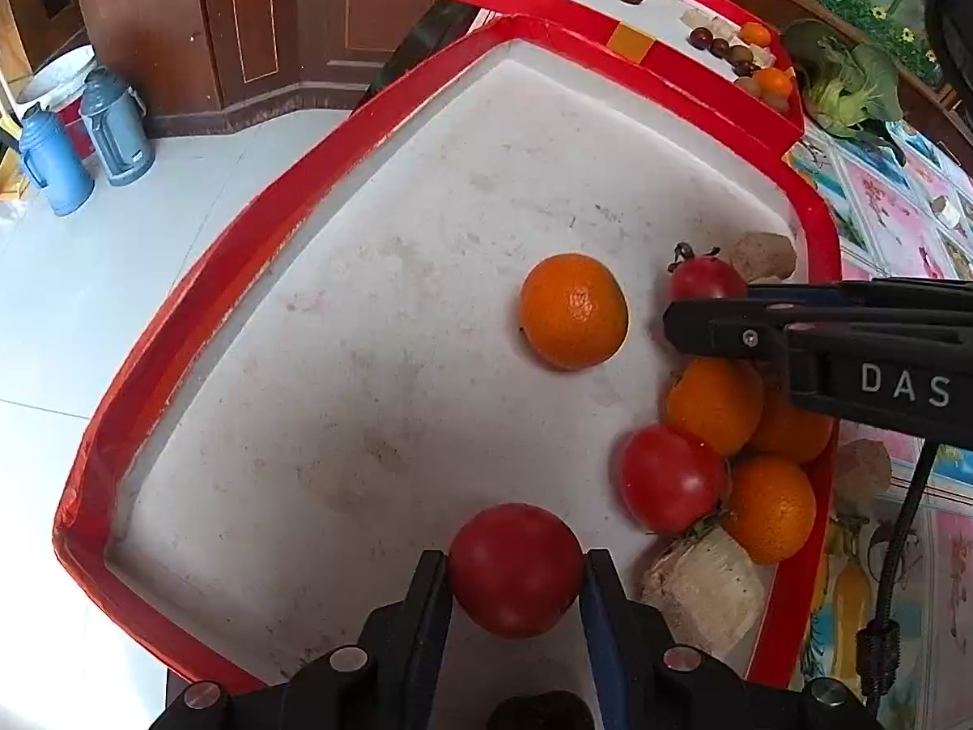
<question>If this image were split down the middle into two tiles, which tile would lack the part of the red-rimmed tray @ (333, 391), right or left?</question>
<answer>Right</answer>
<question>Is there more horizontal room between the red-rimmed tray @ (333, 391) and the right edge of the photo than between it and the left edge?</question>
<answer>Yes</answer>
